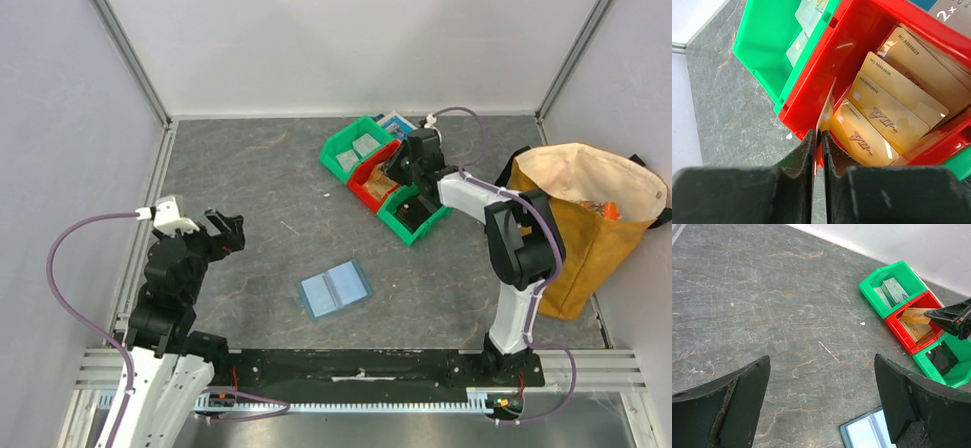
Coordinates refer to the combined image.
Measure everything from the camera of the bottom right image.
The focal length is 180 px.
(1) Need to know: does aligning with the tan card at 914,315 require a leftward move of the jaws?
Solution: nope
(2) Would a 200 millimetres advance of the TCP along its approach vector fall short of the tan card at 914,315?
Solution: yep
